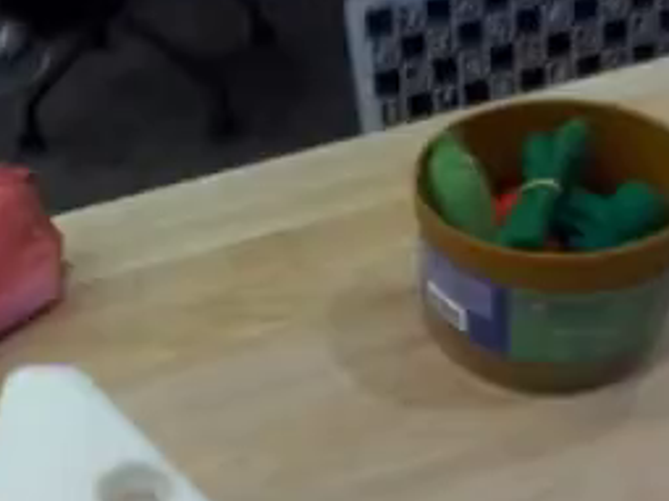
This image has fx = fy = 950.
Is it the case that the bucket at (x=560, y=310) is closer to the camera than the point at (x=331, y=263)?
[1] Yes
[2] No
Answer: 1
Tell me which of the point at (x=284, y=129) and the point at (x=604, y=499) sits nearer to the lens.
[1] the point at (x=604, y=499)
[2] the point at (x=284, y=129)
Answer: 1
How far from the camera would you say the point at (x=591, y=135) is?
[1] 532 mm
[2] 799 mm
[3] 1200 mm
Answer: 1
